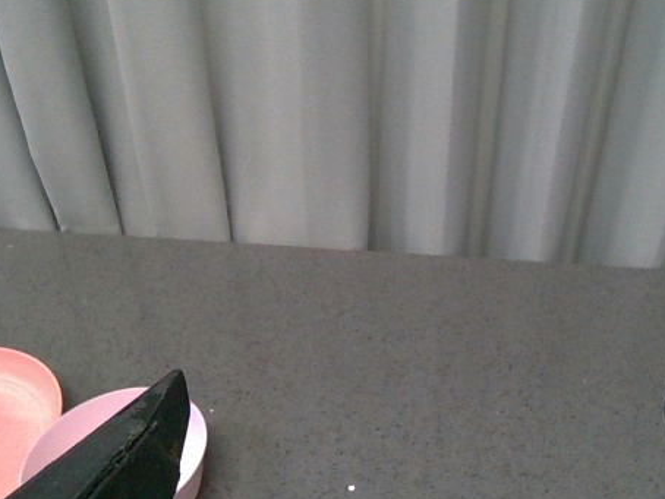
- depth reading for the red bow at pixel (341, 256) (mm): Not in the image
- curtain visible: True
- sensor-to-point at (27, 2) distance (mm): 615
